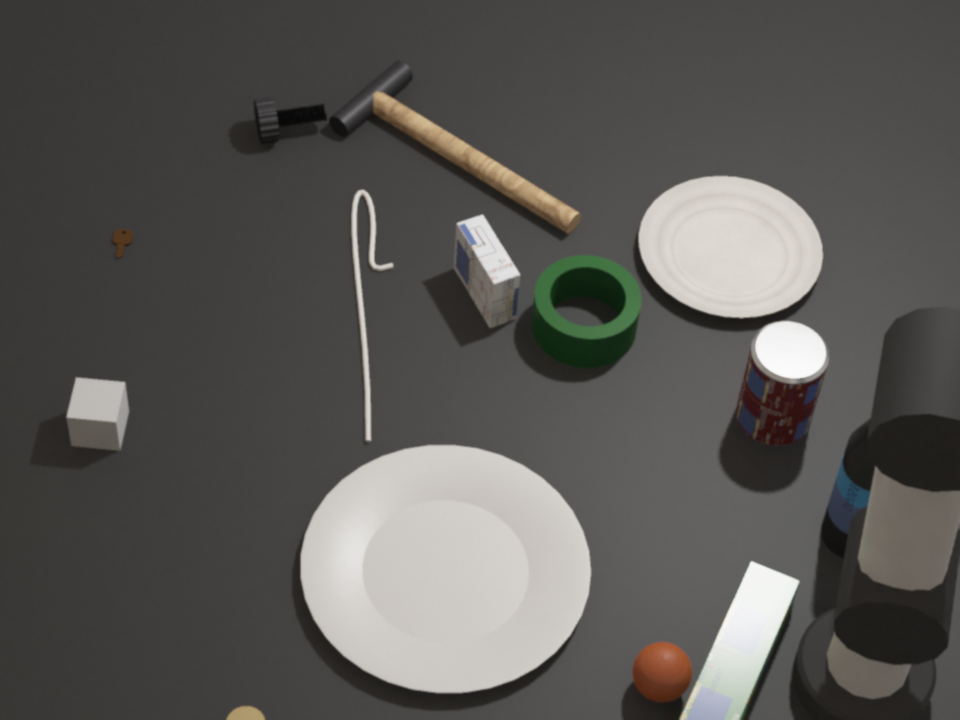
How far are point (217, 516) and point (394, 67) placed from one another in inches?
23.23

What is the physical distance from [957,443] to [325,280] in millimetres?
824

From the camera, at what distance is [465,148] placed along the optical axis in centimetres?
232.1

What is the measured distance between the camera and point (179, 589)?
2007 millimetres

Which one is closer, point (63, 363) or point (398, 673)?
point (398, 673)

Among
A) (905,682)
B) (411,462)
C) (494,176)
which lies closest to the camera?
(905,682)

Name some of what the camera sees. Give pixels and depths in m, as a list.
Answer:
- bolt [282,118]: 2.330 m

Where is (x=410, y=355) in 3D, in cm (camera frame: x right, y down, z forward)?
(-6.9, -0.4, 218.3)

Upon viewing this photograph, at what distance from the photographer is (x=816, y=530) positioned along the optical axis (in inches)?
81.90

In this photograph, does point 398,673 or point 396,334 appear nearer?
point 398,673

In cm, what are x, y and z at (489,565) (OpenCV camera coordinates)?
(0.9, 19.1, 203.4)

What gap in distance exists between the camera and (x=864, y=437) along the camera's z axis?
1945mm

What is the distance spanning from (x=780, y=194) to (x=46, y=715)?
936 mm

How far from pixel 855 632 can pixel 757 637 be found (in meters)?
0.152

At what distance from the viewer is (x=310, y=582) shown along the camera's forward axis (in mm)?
2002

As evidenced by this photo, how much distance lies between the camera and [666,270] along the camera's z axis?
2.250m

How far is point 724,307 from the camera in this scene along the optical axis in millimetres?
2222

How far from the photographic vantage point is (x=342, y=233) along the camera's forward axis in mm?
2275
